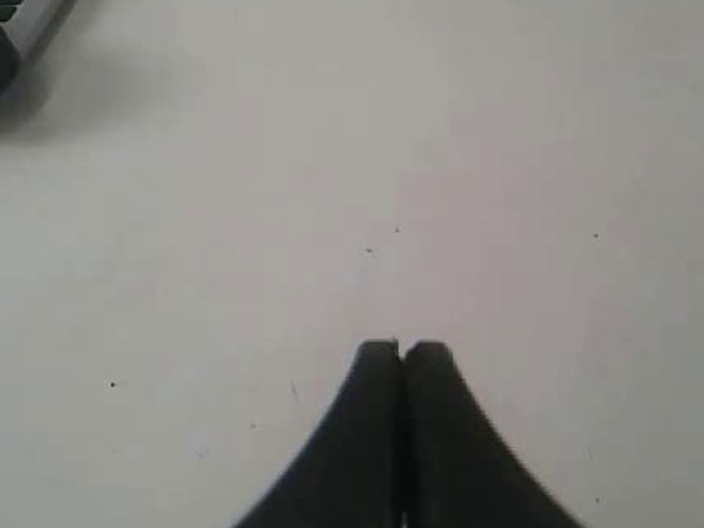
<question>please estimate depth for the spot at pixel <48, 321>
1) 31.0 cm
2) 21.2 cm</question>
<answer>1</answer>
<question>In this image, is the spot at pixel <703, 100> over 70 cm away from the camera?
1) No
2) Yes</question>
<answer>1</answer>
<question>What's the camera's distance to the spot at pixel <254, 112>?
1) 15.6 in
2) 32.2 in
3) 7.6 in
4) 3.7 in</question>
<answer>1</answer>
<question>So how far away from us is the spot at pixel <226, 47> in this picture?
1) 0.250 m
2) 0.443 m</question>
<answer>2</answer>
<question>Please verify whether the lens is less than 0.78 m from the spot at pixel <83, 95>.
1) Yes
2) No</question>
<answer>1</answer>
